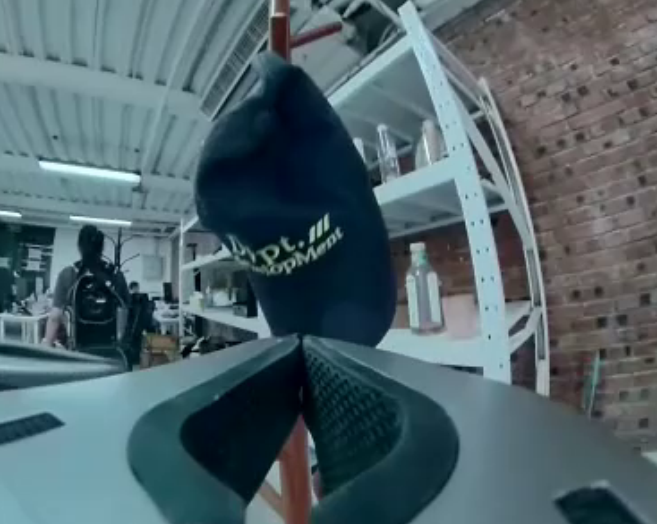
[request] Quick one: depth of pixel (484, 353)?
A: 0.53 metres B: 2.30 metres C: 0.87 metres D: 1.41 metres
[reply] A: 0.53 metres
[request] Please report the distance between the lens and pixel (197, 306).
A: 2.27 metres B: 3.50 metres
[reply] A: 2.27 metres
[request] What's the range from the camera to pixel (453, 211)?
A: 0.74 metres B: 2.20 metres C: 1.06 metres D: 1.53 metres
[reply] C: 1.06 metres
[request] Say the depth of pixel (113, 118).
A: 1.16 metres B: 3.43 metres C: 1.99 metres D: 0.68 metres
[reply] C: 1.99 metres
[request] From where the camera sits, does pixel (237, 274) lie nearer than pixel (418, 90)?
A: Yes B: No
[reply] B: No
